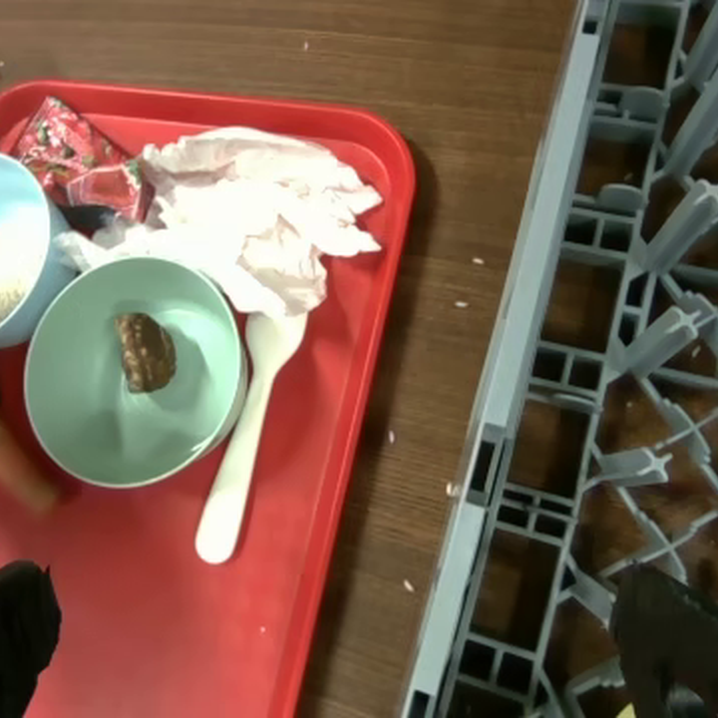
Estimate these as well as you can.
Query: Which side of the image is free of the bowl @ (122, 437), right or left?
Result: right
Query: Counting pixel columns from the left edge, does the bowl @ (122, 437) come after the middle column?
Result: no
